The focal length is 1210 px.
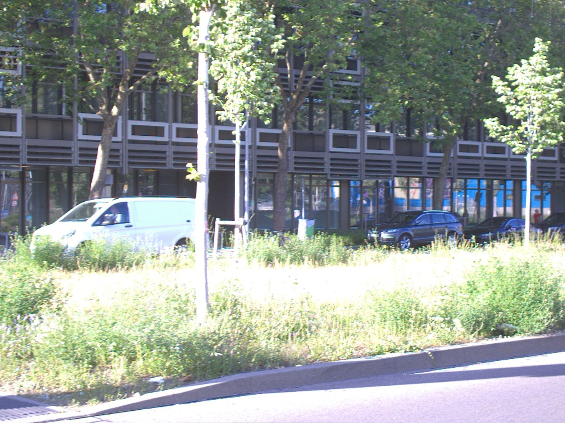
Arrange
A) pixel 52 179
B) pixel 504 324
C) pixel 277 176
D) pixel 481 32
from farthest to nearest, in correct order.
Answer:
pixel 277 176
pixel 52 179
pixel 481 32
pixel 504 324

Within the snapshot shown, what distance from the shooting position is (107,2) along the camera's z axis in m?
38.9

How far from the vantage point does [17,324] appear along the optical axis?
10.4 meters

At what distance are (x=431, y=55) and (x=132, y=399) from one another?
134 feet

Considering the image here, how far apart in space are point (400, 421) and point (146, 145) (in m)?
45.7

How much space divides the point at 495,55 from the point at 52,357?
48664 millimetres

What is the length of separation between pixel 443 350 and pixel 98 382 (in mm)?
3460

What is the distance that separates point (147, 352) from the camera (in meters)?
9.21

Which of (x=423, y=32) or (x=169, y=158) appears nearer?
(x=423, y=32)

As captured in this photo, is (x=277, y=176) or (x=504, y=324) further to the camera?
(x=277, y=176)

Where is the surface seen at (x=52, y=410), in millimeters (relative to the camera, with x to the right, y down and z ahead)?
(-1521, 1306, 7978)

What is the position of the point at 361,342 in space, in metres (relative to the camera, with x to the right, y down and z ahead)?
(0.67, 1.11, 10.32)

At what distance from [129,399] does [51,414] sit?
2.34 feet

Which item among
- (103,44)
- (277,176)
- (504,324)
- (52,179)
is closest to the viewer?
(504,324)

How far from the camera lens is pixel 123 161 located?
5363cm

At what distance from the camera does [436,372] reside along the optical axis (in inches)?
410

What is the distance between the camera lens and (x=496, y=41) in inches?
2315

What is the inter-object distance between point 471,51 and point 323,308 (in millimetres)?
37299

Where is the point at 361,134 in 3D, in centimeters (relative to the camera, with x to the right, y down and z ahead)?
(416, -405, 6395)

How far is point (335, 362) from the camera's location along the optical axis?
9980mm

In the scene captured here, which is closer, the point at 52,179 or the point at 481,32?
the point at 481,32

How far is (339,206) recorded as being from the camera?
6306 cm

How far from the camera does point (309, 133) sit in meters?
61.2
